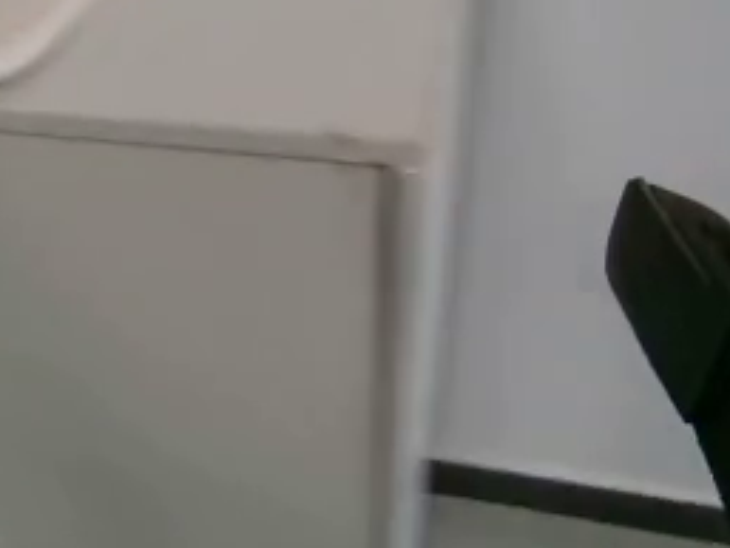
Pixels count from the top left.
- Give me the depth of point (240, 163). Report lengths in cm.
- 30.7 centimetres
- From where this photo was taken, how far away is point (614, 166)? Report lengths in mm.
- 601 millimetres
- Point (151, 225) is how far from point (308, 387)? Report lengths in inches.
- 4.3 inches
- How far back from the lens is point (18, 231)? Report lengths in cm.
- 35.3 centimetres
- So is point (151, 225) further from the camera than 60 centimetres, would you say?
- No
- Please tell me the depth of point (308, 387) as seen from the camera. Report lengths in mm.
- 404 millimetres
